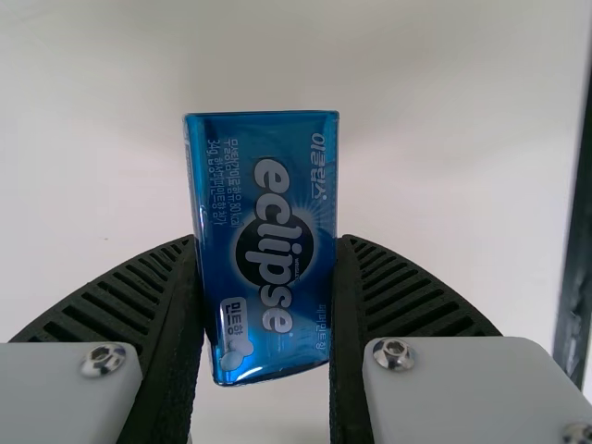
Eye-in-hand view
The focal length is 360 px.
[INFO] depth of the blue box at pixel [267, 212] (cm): 9.4
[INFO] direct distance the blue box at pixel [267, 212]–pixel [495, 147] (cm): 13.6
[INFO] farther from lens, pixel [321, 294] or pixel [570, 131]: pixel [570, 131]
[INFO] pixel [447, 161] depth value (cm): 17.9
